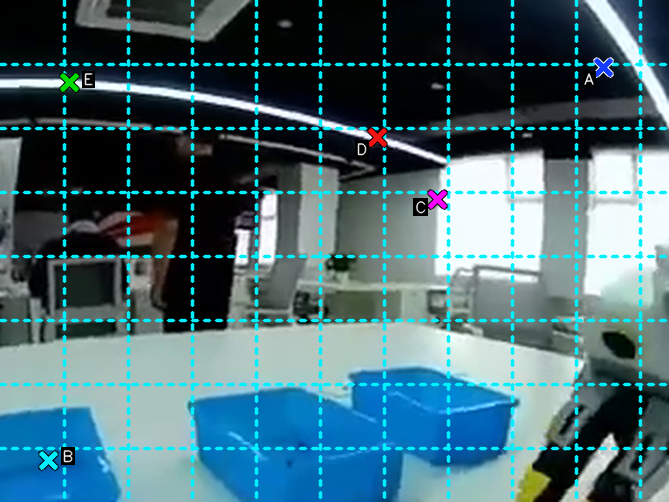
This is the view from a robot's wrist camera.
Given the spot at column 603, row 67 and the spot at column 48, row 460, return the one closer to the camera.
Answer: the spot at column 48, row 460
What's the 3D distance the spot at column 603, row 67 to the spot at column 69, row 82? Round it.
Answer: 417 cm
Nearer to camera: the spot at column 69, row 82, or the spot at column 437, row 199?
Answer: the spot at column 69, row 82
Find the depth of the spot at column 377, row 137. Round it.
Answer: 493 cm
